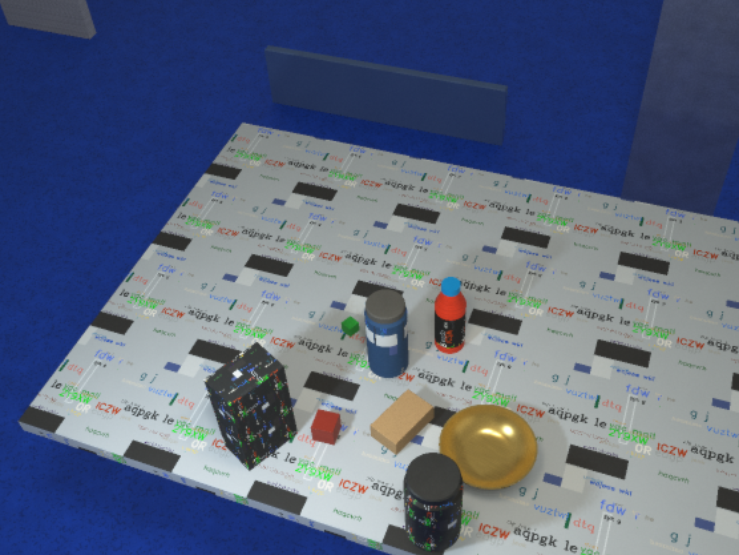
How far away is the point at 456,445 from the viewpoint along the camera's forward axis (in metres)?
1.302

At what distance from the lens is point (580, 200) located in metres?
1.666

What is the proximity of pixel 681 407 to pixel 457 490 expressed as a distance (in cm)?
44.0

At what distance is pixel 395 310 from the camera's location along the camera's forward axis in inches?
51.22

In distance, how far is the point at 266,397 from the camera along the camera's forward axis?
1.224 m

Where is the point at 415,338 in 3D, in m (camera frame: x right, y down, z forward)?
(0.077, 0.103, 1.457)

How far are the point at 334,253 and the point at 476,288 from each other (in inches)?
10.72

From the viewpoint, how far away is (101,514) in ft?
7.059

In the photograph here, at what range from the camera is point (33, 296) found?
2672mm

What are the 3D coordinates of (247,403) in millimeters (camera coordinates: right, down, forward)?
(-169, 176, 1200)

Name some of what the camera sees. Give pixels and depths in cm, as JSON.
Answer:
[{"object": "jar", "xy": [433, 502], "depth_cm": 109.5}, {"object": "box", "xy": [253, 405], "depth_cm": 121.1}]

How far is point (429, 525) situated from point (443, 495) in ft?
0.204

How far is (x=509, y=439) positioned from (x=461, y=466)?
86mm

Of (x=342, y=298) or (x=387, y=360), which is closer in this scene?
(x=387, y=360)

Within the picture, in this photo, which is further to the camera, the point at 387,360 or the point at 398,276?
the point at 398,276

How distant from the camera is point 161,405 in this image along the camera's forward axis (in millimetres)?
1390

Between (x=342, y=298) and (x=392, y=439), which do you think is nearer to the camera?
(x=392, y=439)

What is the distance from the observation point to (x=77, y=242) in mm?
2824
